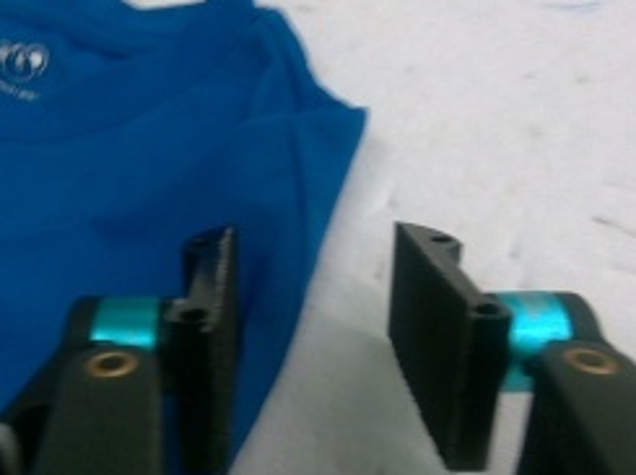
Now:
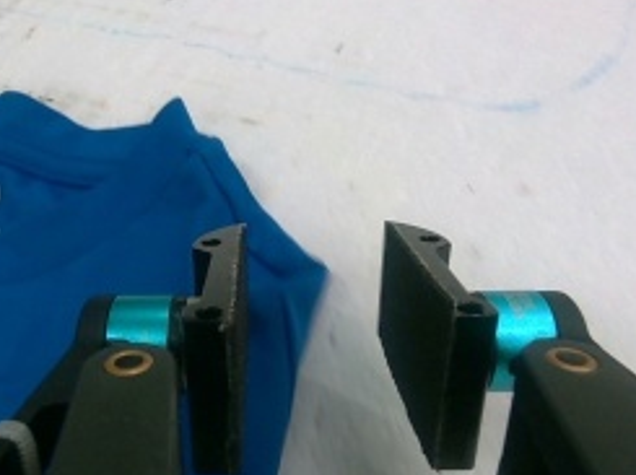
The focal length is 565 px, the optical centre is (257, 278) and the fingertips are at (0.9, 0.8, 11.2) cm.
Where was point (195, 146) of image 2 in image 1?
[260, 14]
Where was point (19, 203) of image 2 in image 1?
[69, 69]
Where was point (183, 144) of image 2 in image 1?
[244, 15]
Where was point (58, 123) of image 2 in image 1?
out of view
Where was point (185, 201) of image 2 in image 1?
[244, 69]
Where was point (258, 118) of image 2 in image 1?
[315, 5]
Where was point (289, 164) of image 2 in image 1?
[347, 47]
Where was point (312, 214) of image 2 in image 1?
[370, 91]
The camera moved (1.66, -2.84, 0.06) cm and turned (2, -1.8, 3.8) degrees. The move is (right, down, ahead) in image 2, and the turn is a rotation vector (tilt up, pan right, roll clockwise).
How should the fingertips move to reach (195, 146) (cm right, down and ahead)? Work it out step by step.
Same point in image 1: (260, 14)
Lens distortion: small
With the camera's turn undone = (260, 14) rotated by (-2, 1.8, -3.8) degrees = (261, 37)
Parallax in y = 37 - 146 = -109 px
Pixels from centre = 37 - 278 = -241 px
Depth = (focal length * move down - pixels from centre * move ahead) / parallax = (565 * (-2.84) - (-241) * 0.06) / (-109) = (-1604.6 - (-14.46)) / (-109) = -1590.14 / (-109) = 14.6 cm
Right of the camera = (x - centre x) * depth / focal length = (195 - 257) * 14.6 / 565 = -1.6 cm
Down from the camera = (y - centre y) * depth / focal length = (146 - 278) * 14.6 / 565 = -3.4 cm
Offset = (right, down, depth) - fingertips = (-1.6, -3.4, 14.6) - (0.9, 0.8, 11.2) = (-2.5, -4.2, 3.4) cm
Between the fingers? no
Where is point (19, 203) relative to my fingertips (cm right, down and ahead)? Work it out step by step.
Same point in image 1: (69, 69)
Lens distortion: small
With the camera's turn undone = (69, 69) rotated by (-2, 1.8, -3.8) degrees = (78, 105)
Parallax in y = 105 - 203 = -98 px
Pixels from centre = 105 - 278 = -173 px
Depth = (focal length * move down - pixels from centre * move ahead) / parallax = (565 * (-2.84) - (-173) * 0.06) / (-98) = (-1604.6 - (-10.38)) / (-98) = -1594.22 / (-98) = 16.3 cm
Right of the camera = (x - centre x) * depth / focal length = (19 - 257) * 16.3 / 565 = -6.9 cm
Down from the camera = (y - centre y) * depth / focal length = (203 - 278) * 16.3 / 565 = -2.2 cm
Offset = (right, down, depth) - fingertips = (-6.9, -2.2, 16.3) - (0.9, 0.8, 11.2) = (-7.8, -3.0, 5.1) cm
Between the fingers? no
